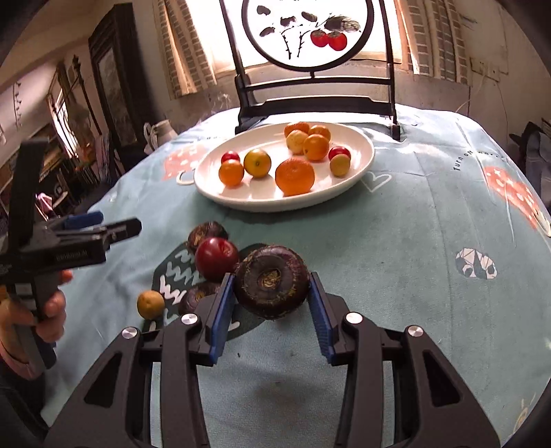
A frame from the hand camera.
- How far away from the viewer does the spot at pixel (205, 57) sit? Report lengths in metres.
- Around 0.853 metres.
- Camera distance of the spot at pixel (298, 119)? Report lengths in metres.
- Around 0.474 metres.
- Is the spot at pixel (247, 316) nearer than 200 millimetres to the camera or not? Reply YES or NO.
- YES.
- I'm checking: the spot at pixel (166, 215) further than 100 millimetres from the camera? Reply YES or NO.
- YES.
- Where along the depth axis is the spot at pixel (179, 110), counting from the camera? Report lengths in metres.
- Around 1.254 metres.
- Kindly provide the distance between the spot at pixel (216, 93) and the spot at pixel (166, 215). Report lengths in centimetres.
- Around 115.4 centimetres.
